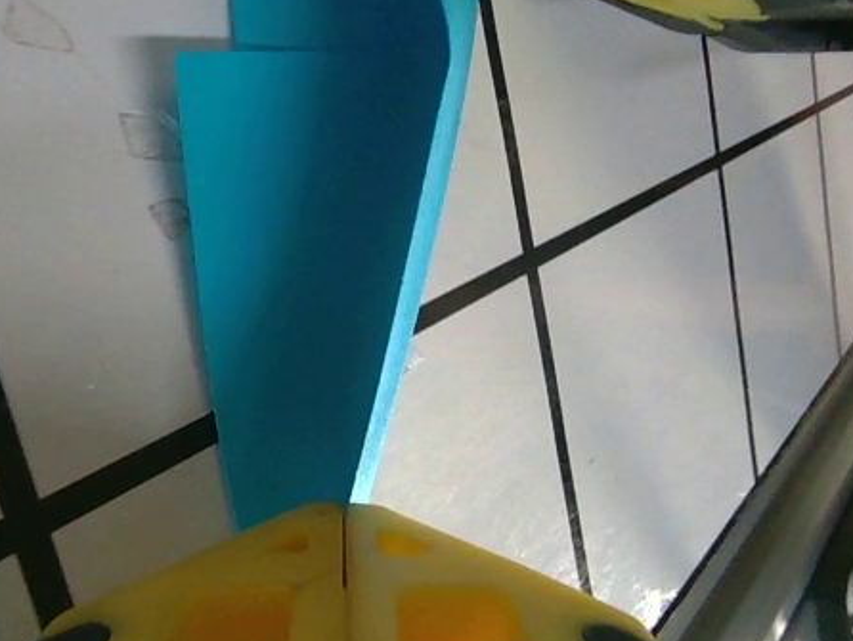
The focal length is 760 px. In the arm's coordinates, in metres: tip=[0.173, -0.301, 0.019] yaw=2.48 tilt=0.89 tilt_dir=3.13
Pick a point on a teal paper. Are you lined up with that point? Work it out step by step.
Teal paper: at (320, 127)
Spot straight below the gripper: (275, 526)
Gap right in the picture ~ 0.004 m
Gap up in the picture ~ 0.054 m
Picture right, in the arm's axes = (cos(yaw), sin(yaw)) = (cos(2.48), sin(2.48)) = (-0.789, 0.614)
Picture up, in the arm's axes = (-sin(yaw), cos(yaw)) = (-0.614, -0.789)
Move = gap right * picture right + gap up * picture up = 0.004 * (-0.789, 0.614) + 0.054 * (-0.614, -0.789) = (-0.036, -0.040) m
Target = tip + move = (0.173, -0.301) + (-0.036, -0.040) = (0.137, -0.341) m
Distance to move = sqrt((-0.036)**2 + (-0.040)**2) = 0.054 m
Lined up (within 0.02 m)? 0.054 >= 0.02, so no
